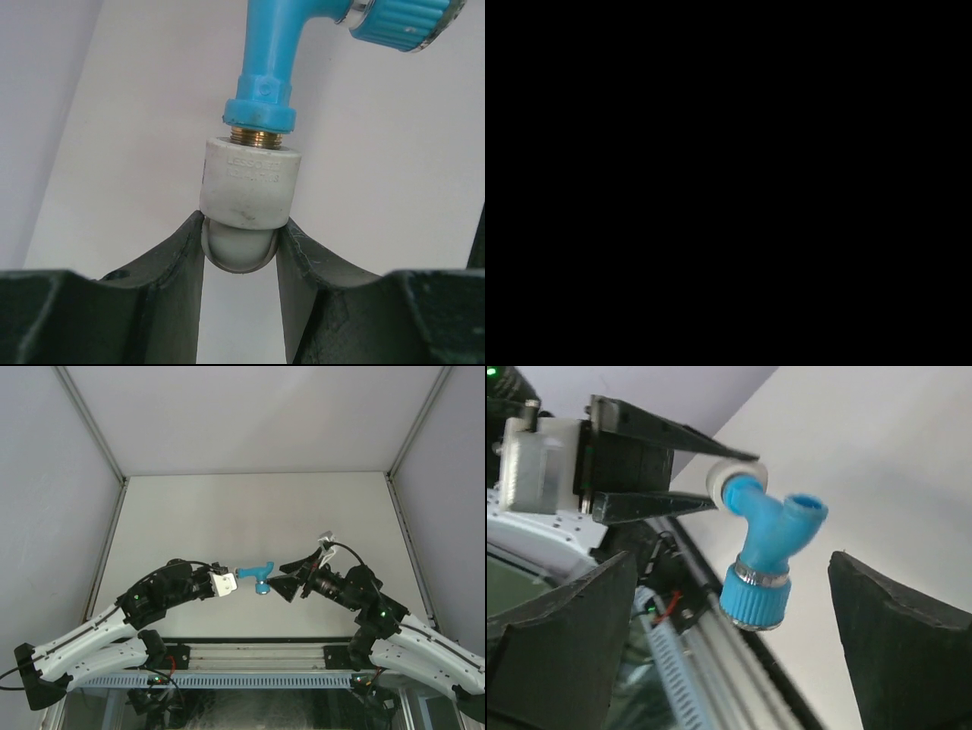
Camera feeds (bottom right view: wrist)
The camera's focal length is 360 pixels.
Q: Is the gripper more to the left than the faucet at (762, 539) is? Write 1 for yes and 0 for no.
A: 1
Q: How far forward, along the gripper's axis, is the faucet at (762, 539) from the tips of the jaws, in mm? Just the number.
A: 24
